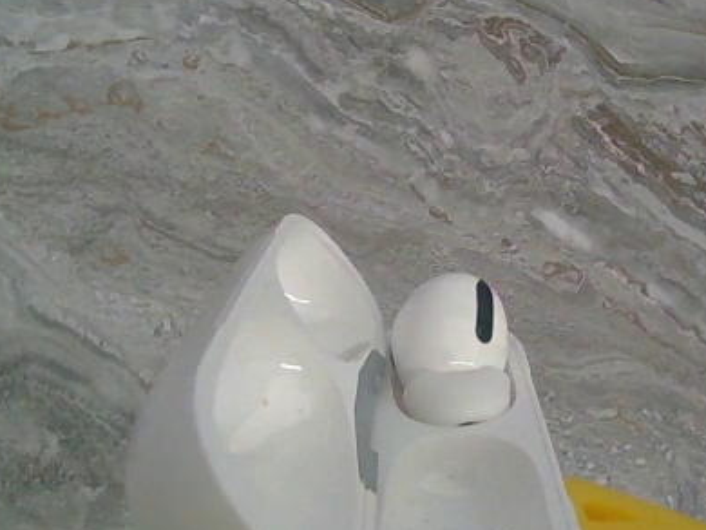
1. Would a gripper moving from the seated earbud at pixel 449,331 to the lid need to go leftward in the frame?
yes
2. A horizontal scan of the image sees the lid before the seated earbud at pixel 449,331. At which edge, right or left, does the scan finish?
right
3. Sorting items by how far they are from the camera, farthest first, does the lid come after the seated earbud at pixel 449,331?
yes
